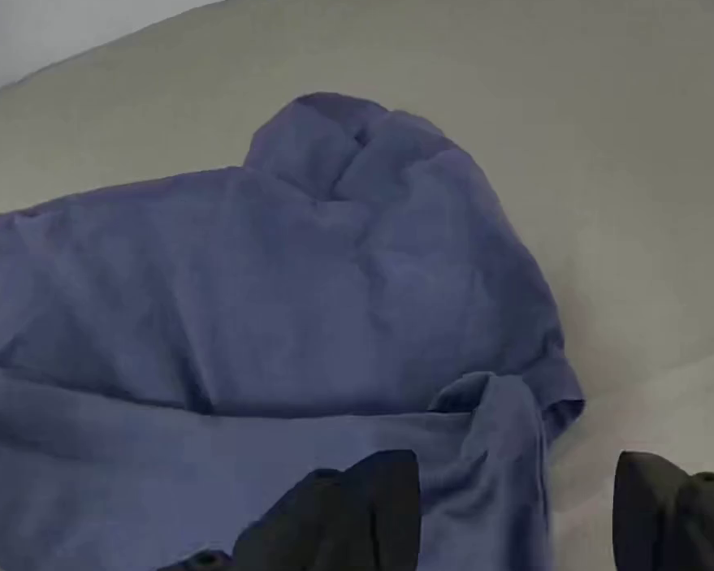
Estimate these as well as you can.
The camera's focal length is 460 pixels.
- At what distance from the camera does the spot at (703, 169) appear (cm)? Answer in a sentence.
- I'd estimate 24.6 centimetres.
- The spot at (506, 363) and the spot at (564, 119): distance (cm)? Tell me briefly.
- ~21.4 centimetres
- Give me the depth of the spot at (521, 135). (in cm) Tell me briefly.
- About 31.5 centimetres.
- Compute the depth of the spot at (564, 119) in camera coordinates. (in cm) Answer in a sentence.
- It's 31.3 centimetres away.
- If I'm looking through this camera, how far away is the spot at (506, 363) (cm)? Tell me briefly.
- Approximately 21.0 centimetres.
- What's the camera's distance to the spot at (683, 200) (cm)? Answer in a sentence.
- The spot at (683, 200) sits about 23.8 centimetres away.
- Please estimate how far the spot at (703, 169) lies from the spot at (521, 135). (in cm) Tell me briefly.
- Roughly 13.8 centimetres.
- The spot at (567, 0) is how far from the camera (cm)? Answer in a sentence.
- The camera is 44.4 centimetres from the spot at (567, 0).
